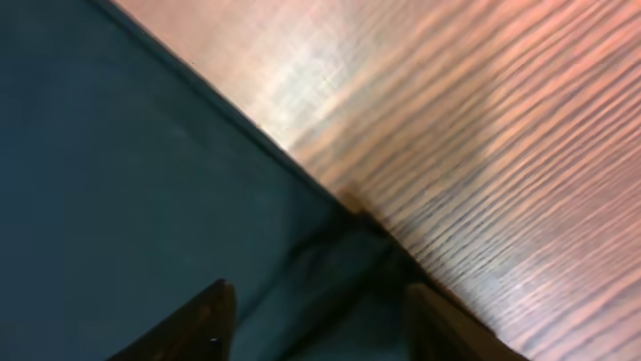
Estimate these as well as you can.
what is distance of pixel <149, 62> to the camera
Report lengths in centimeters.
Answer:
16.9 cm
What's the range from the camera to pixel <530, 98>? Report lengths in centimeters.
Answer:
15.2 cm
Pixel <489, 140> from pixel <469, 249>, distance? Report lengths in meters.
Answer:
0.056 m
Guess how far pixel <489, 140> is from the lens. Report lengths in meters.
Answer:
0.157 m
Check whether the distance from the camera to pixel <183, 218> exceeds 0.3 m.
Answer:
Nope
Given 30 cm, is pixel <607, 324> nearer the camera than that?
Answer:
Yep
